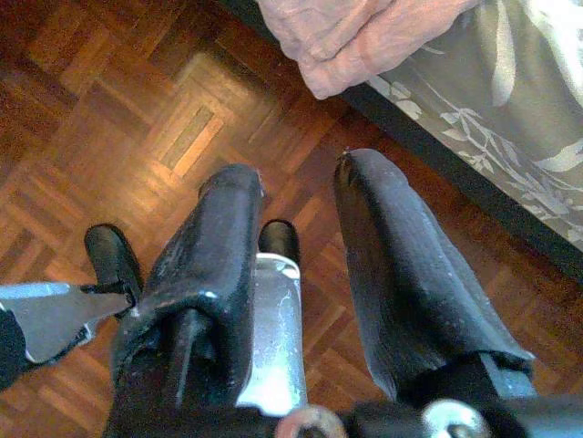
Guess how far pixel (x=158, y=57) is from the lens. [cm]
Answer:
63.6 cm
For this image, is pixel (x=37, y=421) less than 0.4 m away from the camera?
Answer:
no
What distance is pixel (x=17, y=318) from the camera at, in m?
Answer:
0.347 m
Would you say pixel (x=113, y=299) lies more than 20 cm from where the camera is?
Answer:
yes
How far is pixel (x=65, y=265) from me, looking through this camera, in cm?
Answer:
66.5 cm
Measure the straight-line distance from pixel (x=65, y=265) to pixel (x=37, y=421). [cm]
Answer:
30.8 cm
